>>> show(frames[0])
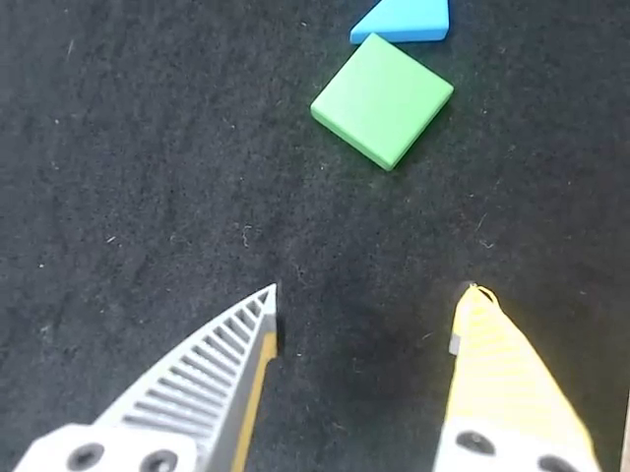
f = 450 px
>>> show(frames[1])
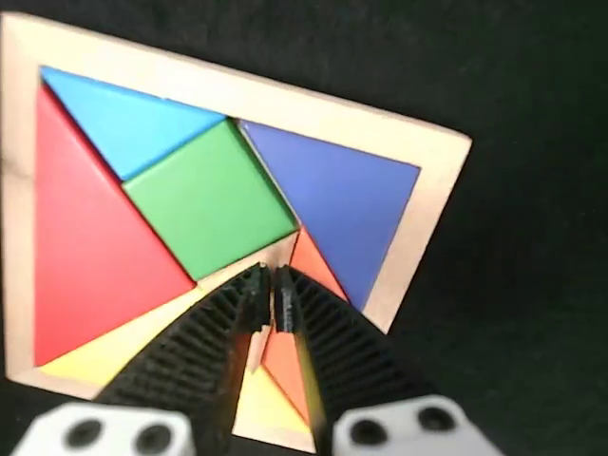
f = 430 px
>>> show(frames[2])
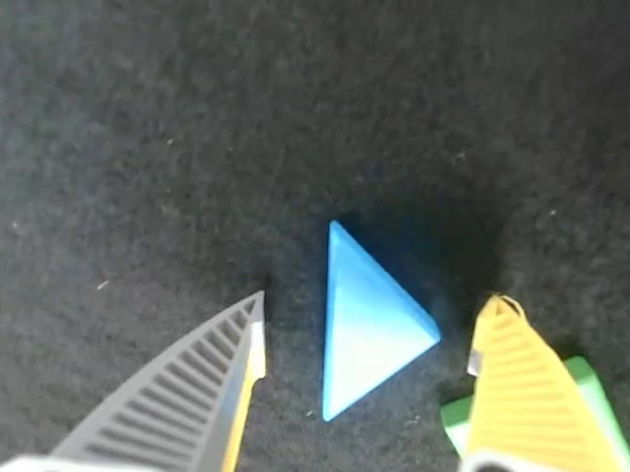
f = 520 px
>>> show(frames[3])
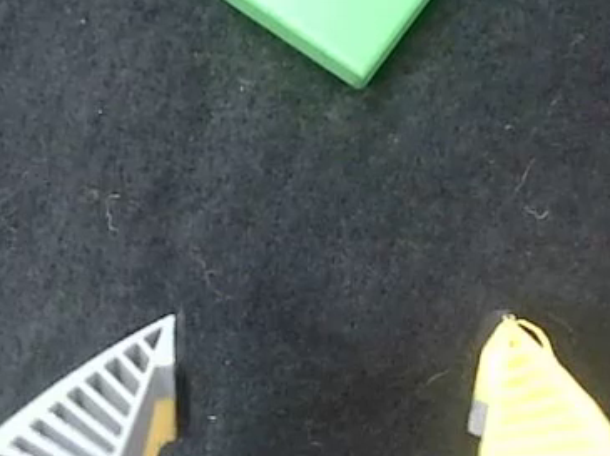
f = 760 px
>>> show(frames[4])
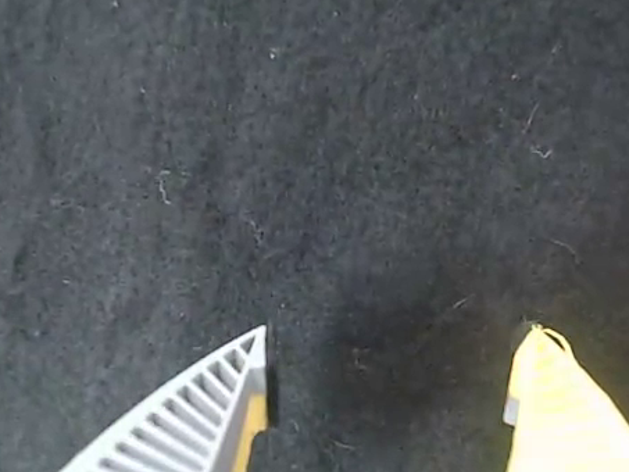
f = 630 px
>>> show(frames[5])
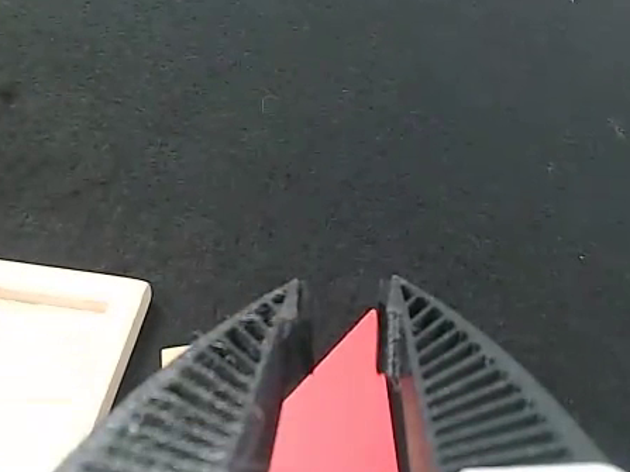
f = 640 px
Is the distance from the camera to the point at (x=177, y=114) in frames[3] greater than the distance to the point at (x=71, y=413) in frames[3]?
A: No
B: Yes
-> B: Yes
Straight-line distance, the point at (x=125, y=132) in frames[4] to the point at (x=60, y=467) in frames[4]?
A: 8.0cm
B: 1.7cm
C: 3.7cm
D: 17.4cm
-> A: 8.0cm
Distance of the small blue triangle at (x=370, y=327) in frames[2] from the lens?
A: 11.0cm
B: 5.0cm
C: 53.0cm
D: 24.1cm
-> A: 11.0cm
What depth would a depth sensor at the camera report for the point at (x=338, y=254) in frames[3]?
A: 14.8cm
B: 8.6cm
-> A: 14.8cm
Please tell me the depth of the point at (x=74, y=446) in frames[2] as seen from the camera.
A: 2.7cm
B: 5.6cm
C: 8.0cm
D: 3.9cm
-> C: 8.0cm
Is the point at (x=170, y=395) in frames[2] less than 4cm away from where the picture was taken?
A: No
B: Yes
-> A: No
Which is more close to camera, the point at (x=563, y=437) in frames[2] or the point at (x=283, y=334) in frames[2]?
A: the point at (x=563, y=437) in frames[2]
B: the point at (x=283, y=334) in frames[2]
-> A: the point at (x=563, y=437) in frames[2]
